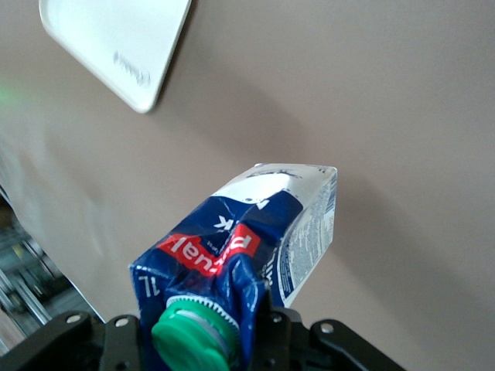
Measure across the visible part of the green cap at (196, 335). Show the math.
Real size ≈ 3.1 cm
Opposite edges: (151, 335), (236, 335)
Size in pixels = 236 - 151 = 85 px
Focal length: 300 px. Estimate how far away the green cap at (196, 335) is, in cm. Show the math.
Distance = focal length * real size / size in pixels = 300 * 3.1 / 85 = 10.9 cm
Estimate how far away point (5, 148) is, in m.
0.786
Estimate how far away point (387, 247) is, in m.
0.364
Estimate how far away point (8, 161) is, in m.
0.804
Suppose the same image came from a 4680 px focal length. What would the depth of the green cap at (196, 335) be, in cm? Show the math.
Distance = focal length * real size / size in pixels = 4680 * 3.1 / 85 = 170.7 cm
